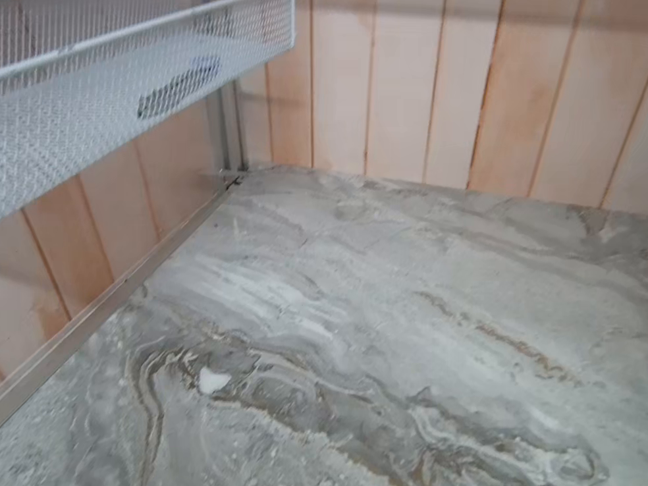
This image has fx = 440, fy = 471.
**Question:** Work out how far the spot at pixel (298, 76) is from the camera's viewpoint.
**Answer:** The z-distance from the camera to the spot at pixel (298, 76) is 516 mm.

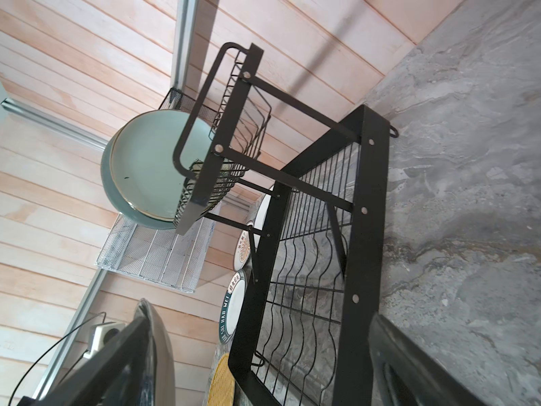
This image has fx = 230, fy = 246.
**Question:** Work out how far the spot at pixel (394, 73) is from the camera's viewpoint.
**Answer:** The z-distance from the camera to the spot at pixel (394, 73) is 409 mm.

